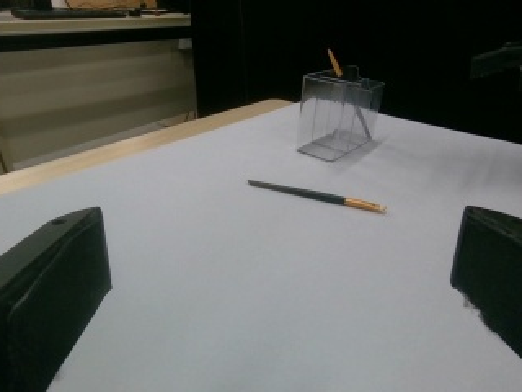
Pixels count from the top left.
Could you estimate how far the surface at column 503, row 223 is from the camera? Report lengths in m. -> Roughly 0.084 m.
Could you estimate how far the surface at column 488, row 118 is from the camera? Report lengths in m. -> Roughly 0.907 m.
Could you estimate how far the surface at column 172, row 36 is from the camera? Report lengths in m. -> Roughly 1.294 m.
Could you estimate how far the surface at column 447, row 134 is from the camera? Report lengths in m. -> Roughly 0.587 m.
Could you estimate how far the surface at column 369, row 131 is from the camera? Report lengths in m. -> Roughly 0.527 m.
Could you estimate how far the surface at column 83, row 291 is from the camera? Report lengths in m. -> Roughly 0.076 m.
